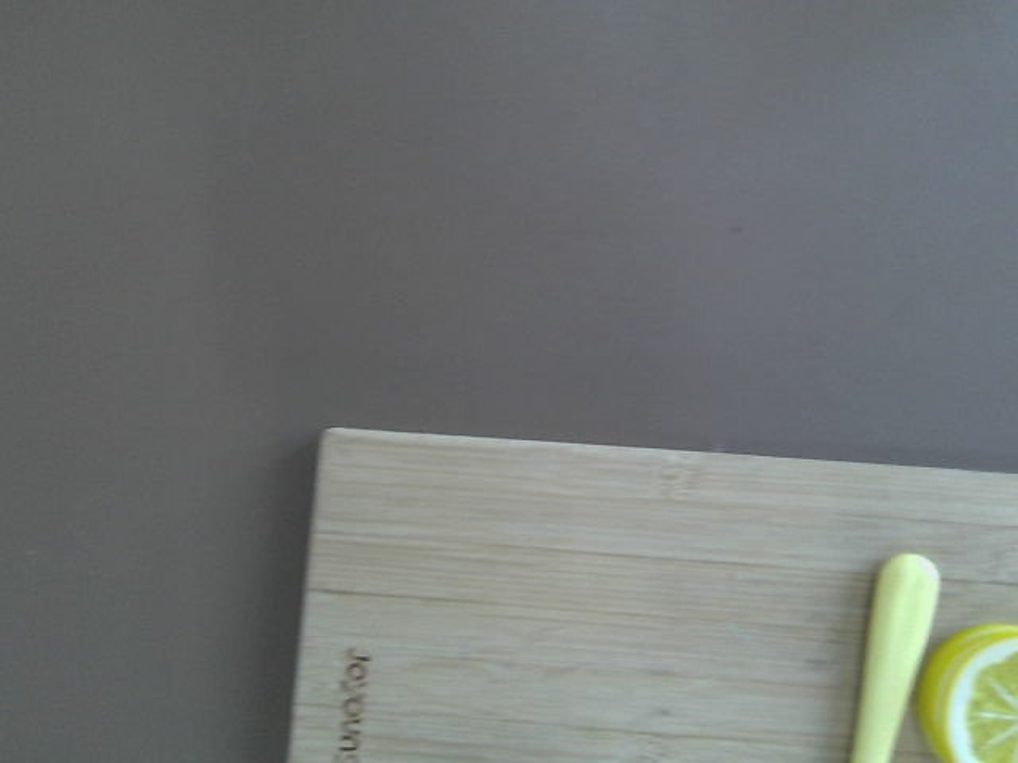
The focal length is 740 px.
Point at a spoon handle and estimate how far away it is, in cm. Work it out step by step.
Position in the image: (907, 592)
Opposite edges: (865, 655), (918, 664)
Apparent size = √((918 - 865)² + (664 - 655)²) = 54 px
Physical size ≈ 2.0 cm
Depth = focal length × physical size / apparent size = 740 × 2.0 / 54 = 27.4 cm
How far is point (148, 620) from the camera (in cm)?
31.2
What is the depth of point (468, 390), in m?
0.312
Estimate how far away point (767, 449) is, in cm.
30.7
